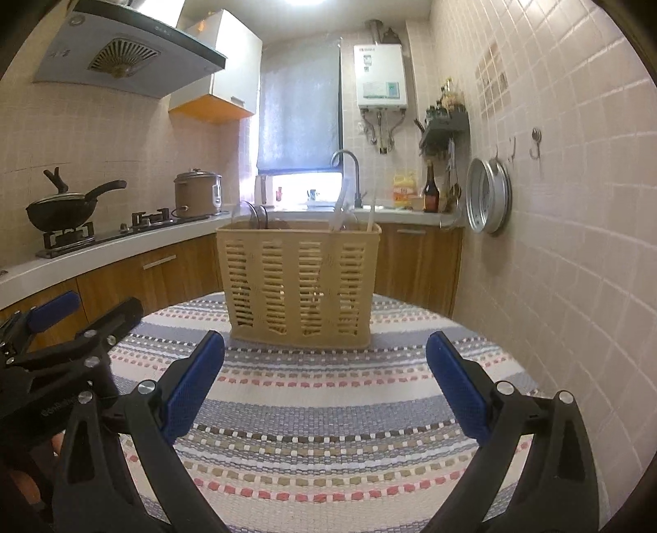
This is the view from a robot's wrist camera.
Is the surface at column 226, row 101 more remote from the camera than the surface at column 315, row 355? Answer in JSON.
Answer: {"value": true}
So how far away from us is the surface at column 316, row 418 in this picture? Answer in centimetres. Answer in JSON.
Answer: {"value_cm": 19.5}
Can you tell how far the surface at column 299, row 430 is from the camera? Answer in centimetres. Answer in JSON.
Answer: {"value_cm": 18.1}
